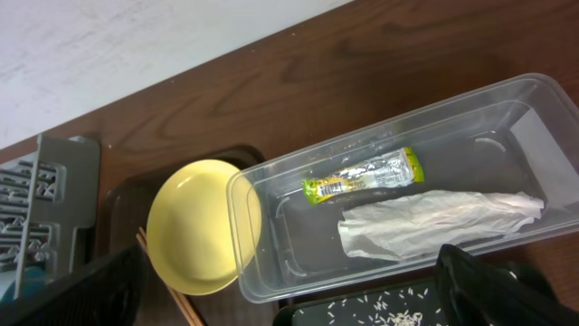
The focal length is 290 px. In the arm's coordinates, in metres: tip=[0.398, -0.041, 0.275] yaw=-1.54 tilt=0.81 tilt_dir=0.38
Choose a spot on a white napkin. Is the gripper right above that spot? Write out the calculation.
White napkin: pixel (399, 229)
Going straight down, the gripper lands at: (367, 263)
Error right in the image ≈ 0.038 m
Error up in the image ≈ 0.036 m
Image right, in the arm's axes = (cos(yaw), sin(yaw)) = (cos(-1.54), sin(-1.54)) = (0.031, -1.000)
Image up, in the arm's axes = (-sin(yaw), cos(yaw)) = (1.000, 0.031)
Move = error right · image right + error up · image up = 0.038 · (0.031, -1.000) + 0.036 · (1.000, 0.031) = (0.037, -0.037) m
Target = tip + move = (0.398, -0.041) + (0.037, -0.037) = (0.435, -0.078) m
Length of the move = √(0.037² + (-0.037)²) = 0.052 m
Lined up (within 0.02 m)? 0.052 ≥ 0.02, so no
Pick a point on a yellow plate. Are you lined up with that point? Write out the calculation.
Yellow plate: pixel (190, 244)
Going straight down, the gripper lands at: (367, 263)
Error right in the image ≈ -0.250 m
Error up in the image ≈ 0.023 m
Image right, in the arm's axes = (cos(yaw), sin(yaw)) = (cos(-1.54), sin(-1.54)) = (0.031, -1.000)
Image up, in the arm's axes = (-sin(yaw), cos(yaw)) = (1.000, 0.031)
Move = error right · image right + error up · image up = -0.250 · (0.031, -1.000) + 0.023 · (1.000, 0.031) = (0.015, 0.251) m
Target = tip + move = (0.398, -0.041) + (0.015, 0.251) = (0.413, 0.210) m
Length of the move = √(0.015² + 0.251²) = 0.251 m
Lined up (within 0.02 m)? 0.251 ≥ 0.02, so no
